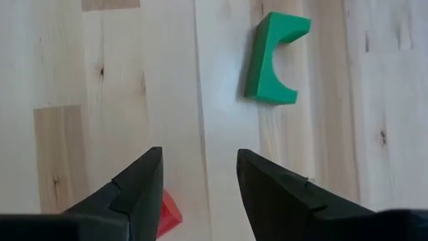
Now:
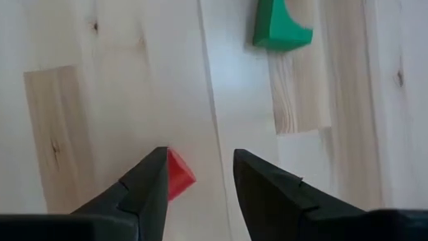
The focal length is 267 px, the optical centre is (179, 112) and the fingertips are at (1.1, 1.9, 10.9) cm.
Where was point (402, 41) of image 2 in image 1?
[385, 102]
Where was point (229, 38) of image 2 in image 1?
[223, 89]
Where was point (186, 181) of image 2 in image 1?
[172, 222]
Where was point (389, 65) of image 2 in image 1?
[373, 123]
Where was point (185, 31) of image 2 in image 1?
[182, 81]
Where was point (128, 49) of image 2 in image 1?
[130, 94]
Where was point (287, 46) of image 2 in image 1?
[275, 102]
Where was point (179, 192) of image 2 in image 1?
[164, 233]
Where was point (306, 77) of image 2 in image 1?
[293, 129]
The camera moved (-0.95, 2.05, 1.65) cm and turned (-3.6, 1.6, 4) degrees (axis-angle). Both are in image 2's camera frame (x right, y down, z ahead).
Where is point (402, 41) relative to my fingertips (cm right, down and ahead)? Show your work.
In image 1: (385, 102)
Lens distortion: small
With the camera's turn undone = (385, 102) rotated by (3.6, -1.6, -4) degrees = (373, 72)
Disparity in y = 72 − 41 = 31 px
Pixels from centre = 72 − 112 = -40 px
Depth = (focal length × move down − pixels from centre × move ahead) / disparity = (267 × 2.05 − (-40) × 1.65) / 31 = (547.35 − (-66)) / 31 = 613.35 / 31 = 19.8 cm
Right of the camera ≈ 16.8 cm
Down from the camera ≈ -5.4 cm
From the fingertips = (right, down, depth) − fingertips = (16.8, -5.4, 19.8) − (1.1, 1.9, 10.9) = (15.7, -7.3, 8.9) cm
Would closing now pinch that exact spot? no
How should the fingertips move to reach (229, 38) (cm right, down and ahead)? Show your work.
In image 1: (223, 89)
Lens distortion: small
With the camera's turn undone = (223, 89) rotated by (3.6, -1.6, -4) degrees = (213, 69)
Disparity in y = 69 − 38 = 31 px
Pixels from centre = 69 − 112 = -43 px
Depth = (focal length × move down − pixels from centre × move ahead) / disparity = (267 × 2.05 − (-43) × 1.65) / 31 = (547.35 − (-70.95)) / 31 = 618.3 / 31 = 19.9 cm
Right of the camera = (x − centre x) × depth / focal length = (229 − 179) × 19.9 / 267 = 3.7 cm
Down from the camera = (y − centre y) × depth / focal length = (38 − 112) × 19.9 / 267 = -5.5 cm
From the fingertips = (right, down, depth) − fingertips = (3.7, -5.5, 19.9) − (1.1, 1.9, 10.9) = (2.6, -7.4, 9.0) cm
Would closing now pinch that exact spot? no
